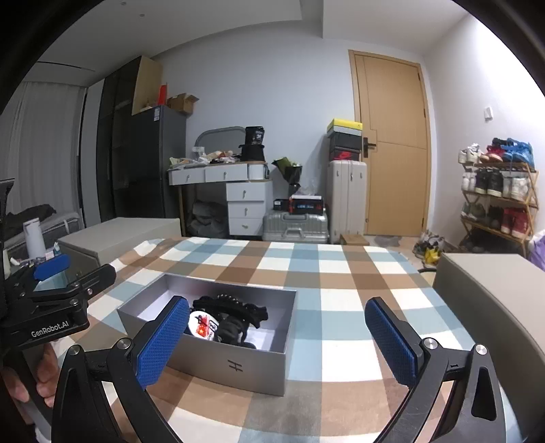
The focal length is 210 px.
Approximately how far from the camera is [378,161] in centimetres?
192.4

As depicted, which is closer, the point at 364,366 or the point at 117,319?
the point at 364,366

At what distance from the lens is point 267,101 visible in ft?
6.205

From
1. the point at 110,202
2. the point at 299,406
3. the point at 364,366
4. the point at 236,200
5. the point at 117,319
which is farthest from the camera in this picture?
the point at 110,202

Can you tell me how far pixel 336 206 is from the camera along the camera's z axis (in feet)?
5.298

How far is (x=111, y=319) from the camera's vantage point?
230 mm

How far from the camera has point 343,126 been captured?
1523 mm

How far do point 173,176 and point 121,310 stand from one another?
1.950 meters

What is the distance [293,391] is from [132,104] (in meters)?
2.802

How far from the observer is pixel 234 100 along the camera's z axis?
1.925 metres

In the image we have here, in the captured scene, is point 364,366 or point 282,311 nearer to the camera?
point 364,366

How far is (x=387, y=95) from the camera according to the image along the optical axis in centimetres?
167.7

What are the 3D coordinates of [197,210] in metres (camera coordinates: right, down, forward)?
(-0.820, -0.271, 2.000)

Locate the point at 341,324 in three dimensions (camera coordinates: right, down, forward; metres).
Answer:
(0.085, 0.118, 0.257)

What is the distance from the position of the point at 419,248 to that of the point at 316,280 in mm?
1600

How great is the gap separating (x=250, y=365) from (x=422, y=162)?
2.508 metres

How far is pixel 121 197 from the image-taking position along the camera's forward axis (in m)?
1.948
